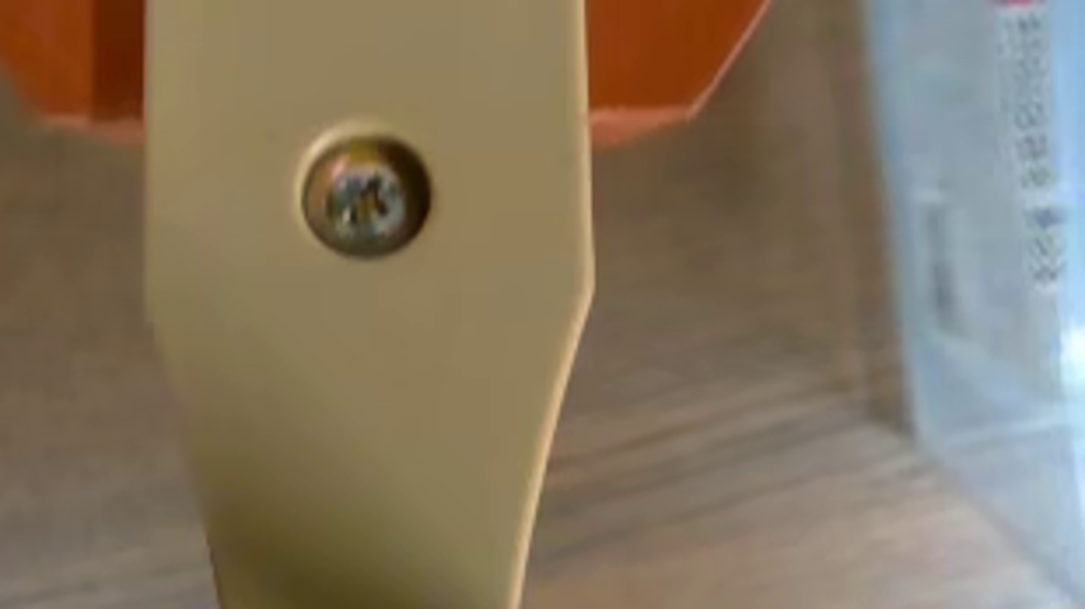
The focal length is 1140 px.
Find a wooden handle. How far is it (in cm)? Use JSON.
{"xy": [358, 12], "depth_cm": 7.4}
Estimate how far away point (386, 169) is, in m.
0.075
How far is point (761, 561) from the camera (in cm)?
26.7
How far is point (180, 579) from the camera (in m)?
0.268
